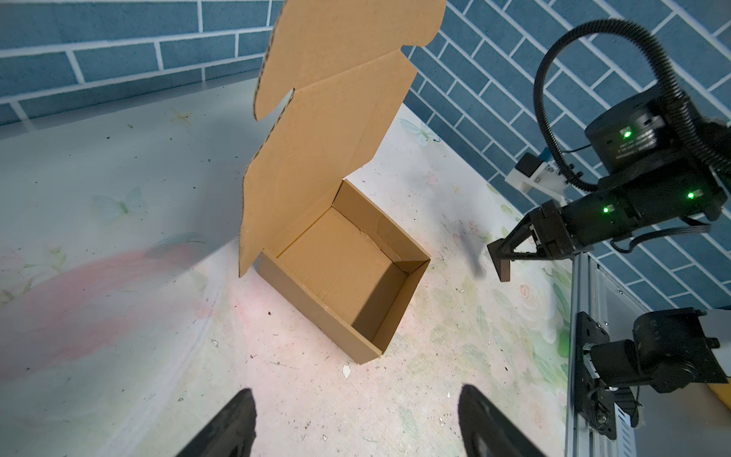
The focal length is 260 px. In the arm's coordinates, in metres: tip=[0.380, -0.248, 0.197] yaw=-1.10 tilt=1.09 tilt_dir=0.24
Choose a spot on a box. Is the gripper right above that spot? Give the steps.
Box: at (341, 261)
Going straight down, the gripper lands at: (279, 409)
Offset right in the picture ≈ 0.054 m
Offset up in the picture ≈ 0.157 m
Picture right, in the arm's axes = (cos(yaw), sin(yaw)) = (cos(-1.10), sin(-1.10)) = (0.454, -0.891)
Picture up, in the arm's axes = (-sin(yaw), cos(yaw)) = (0.891, 0.454)
Move = offset right × picture right + offset up × picture up = 0.054 × (0.454, -0.891) + 0.157 × (0.891, 0.454) = (0.164, 0.023) m
New position = tip + move = (0.380, -0.248) + (0.164, 0.023) = (0.544, -0.225) m
Distance to move = √(0.164² + 0.023²) = 0.166 m
Lined up (within 0.02 m)? 0.166 ≥ 0.02, so no
